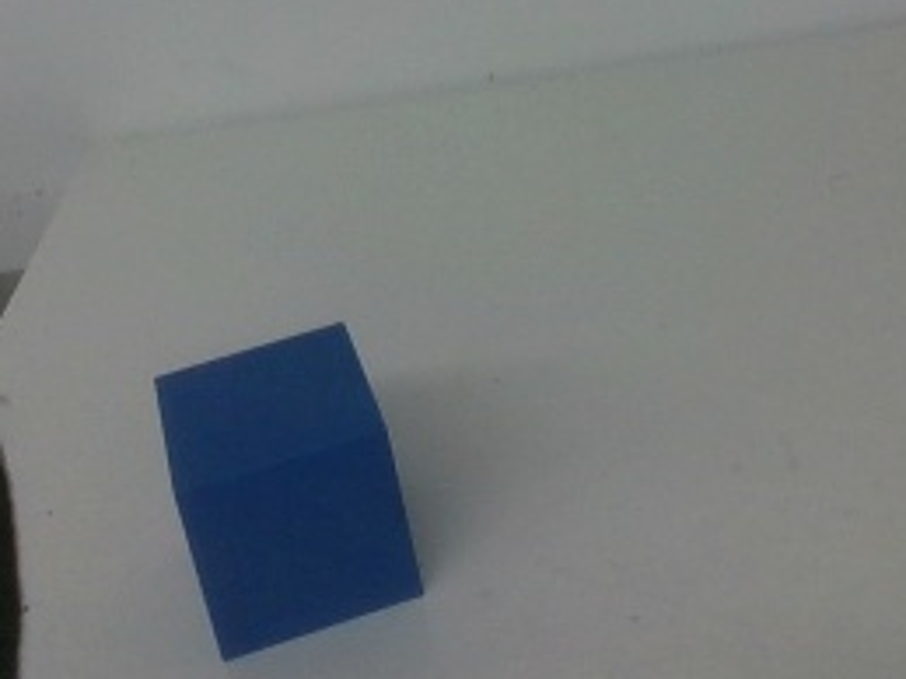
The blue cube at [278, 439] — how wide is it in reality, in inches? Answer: Approx. 1.9 in.
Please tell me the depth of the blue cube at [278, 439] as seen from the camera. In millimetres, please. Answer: Approx. 364 mm.
